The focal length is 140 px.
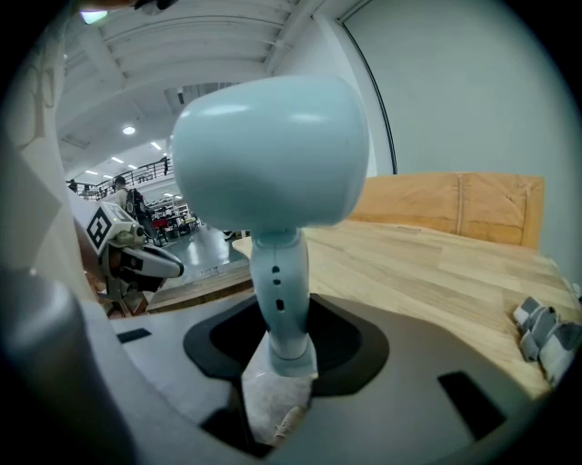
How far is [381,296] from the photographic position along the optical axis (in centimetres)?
24.1

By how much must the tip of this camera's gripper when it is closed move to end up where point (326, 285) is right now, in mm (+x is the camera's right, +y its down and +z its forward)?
(102, 92, 211)

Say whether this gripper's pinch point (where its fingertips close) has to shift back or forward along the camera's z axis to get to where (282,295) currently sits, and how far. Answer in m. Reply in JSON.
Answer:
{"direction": "back", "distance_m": 0.039}

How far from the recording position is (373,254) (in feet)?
1.358

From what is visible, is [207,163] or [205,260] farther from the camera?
[205,260]

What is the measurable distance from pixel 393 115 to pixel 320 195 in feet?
3.663

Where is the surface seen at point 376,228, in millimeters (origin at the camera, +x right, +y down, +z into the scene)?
(460, 7, 652)

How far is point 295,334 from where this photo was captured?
8.5 centimetres

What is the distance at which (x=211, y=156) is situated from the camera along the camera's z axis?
0.149ft

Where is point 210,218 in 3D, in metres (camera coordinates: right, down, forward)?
(-0.037, -0.004, 0.061)

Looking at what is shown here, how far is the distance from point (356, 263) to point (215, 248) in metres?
2.529

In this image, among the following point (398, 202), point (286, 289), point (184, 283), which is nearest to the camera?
point (286, 289)

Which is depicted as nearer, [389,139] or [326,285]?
[326,285]

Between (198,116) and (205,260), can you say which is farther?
(205,260)

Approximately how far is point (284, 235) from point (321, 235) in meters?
0.657

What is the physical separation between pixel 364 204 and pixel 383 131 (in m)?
0.533

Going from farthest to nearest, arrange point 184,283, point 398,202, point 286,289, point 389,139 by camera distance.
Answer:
point 184,283 → point 389,139 → point 398,202 → point 286,289

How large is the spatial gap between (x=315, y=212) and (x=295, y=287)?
0.130ft

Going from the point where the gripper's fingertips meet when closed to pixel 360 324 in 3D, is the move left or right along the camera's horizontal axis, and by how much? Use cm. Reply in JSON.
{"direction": "right", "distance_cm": 4.2}

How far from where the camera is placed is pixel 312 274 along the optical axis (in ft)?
1.244

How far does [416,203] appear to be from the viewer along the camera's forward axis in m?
0.530

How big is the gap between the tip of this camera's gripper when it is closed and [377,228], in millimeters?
721

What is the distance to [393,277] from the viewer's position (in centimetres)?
28.5

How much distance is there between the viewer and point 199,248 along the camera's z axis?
2.501 metres

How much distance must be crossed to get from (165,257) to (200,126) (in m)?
0.267

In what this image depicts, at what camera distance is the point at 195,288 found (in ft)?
4.203

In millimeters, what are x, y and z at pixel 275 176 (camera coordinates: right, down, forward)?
(-5, -19, 50)
